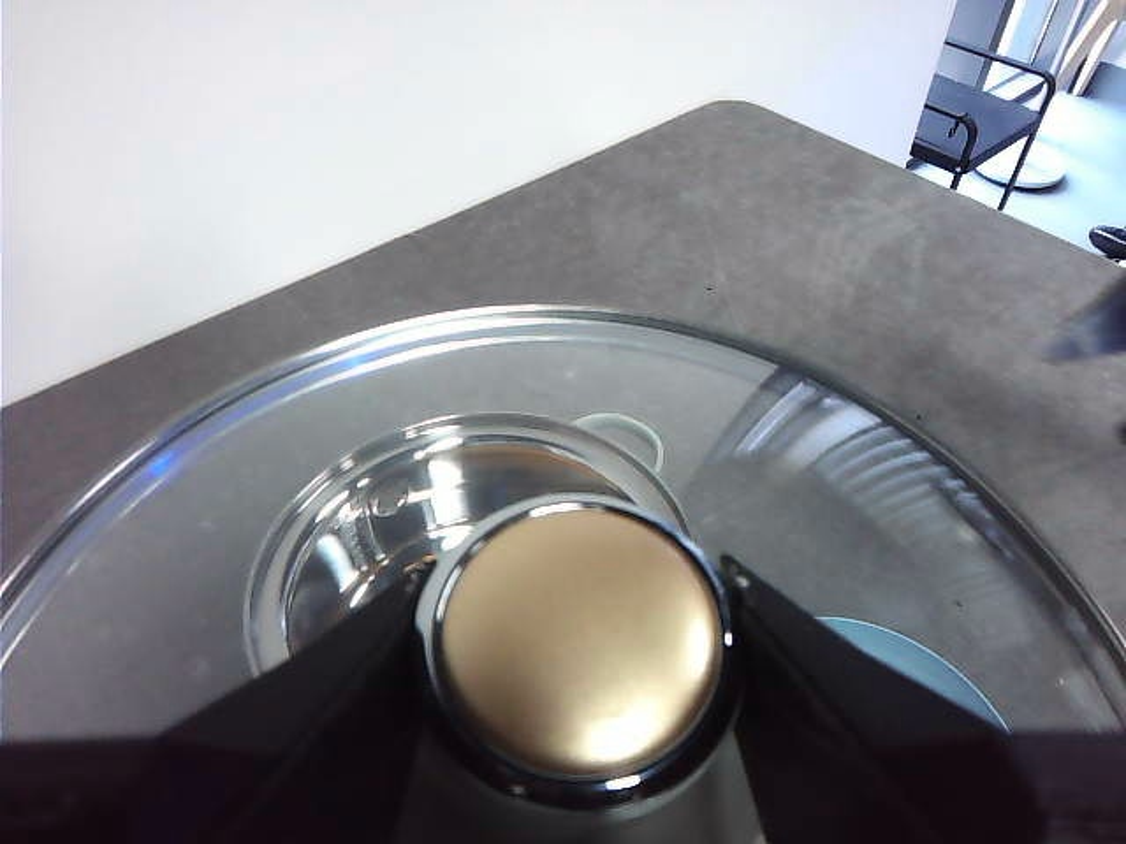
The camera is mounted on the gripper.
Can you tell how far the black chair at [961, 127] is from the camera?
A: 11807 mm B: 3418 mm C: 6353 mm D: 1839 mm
D
